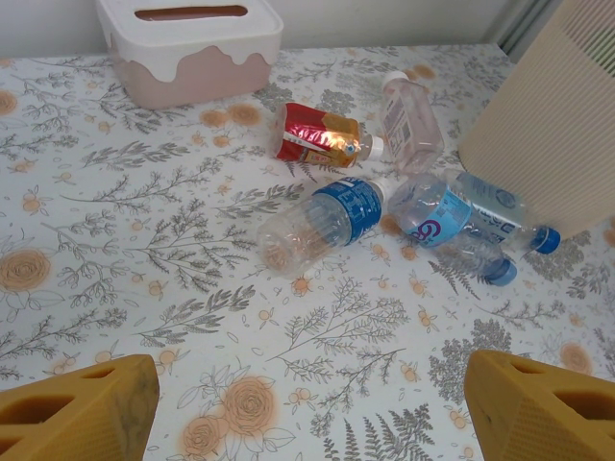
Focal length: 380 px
Q: What gripper opening do I need for the blue-labelled bottle near (342, 210)?
1: 5.6cm 2: 10.8cm
A: 1
Q: Give me the depth of the blue-labelled bottle near (342, 210).
1: 78.2cm 2: 36.0cm
A: 2
